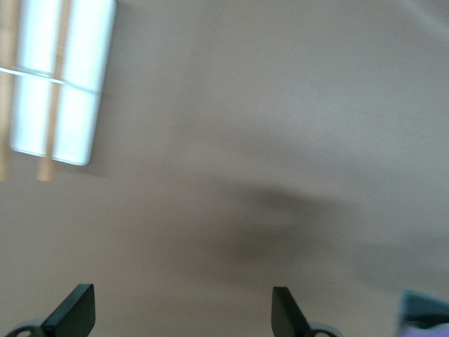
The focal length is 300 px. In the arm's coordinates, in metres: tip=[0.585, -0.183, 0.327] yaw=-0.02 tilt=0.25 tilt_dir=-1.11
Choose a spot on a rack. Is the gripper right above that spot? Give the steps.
Rack: at (60, 86)
Spot straight below the gripper: (171, 165)
Offset right in the image ≈ -0.121 m
Offset up in the image ≈ 0.121 m
Image right, in the arm's axes = (cos(yaw), sin(yaw)) = (cos(-0.02), sin(-0.02)) = (1.000, -0.020)
Image up, in the arm's axes = (-sin(yaw), cos(yaw)) = (0.020, 1.000)
Move = offset right × image right + offset up × image up = -0.121 × (1.000, -0.020) + 0.121 × (0.020, 1.000) = (-0.119, 0.123) m
New position = tip + move = (0.585, -0.183) + (-0.119, 0.123) = (0.466, -0.060) m
Length of the move = √((-0.119)² + 0.123²) = 0.171 m
Lined up (within 0.02 m)? 0.171 ≥ 0.02, so no
